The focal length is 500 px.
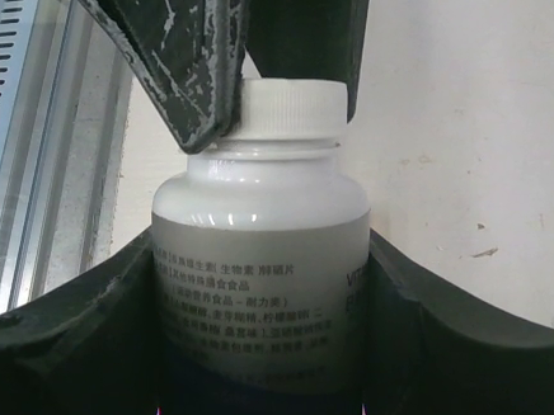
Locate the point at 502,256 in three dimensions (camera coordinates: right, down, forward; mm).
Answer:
(133, 29, 296)

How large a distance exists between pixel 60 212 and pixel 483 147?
0.280 metres

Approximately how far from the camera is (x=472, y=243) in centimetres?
30.0

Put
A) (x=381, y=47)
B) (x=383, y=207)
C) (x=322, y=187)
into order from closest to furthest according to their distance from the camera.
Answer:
1. (x=322, y=187)
2. (x=383, y=207)
3. (x=381, y=47)

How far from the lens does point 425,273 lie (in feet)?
0.339

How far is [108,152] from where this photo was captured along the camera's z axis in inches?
13.26

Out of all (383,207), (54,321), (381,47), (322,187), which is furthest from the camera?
(381,47)

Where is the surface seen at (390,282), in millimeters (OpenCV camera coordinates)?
(22, 15, 99)

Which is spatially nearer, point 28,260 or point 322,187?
point 322,187

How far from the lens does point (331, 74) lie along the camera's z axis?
0.119 m

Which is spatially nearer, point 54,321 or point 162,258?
point 54,321

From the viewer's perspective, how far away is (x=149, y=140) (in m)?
0.334

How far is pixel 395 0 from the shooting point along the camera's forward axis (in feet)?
1.158

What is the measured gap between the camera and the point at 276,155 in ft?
0.311

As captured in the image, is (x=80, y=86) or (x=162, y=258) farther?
(x=80, y=86)

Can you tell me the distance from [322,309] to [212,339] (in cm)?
2.2

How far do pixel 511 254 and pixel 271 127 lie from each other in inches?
9.84

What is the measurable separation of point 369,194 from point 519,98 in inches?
4.78

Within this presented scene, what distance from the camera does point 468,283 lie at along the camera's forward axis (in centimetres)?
29.3

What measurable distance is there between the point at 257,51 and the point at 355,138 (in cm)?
20.4

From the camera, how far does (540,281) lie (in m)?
0.291

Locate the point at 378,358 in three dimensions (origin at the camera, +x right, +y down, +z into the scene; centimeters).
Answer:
(2.2, 3.3, 11.0)
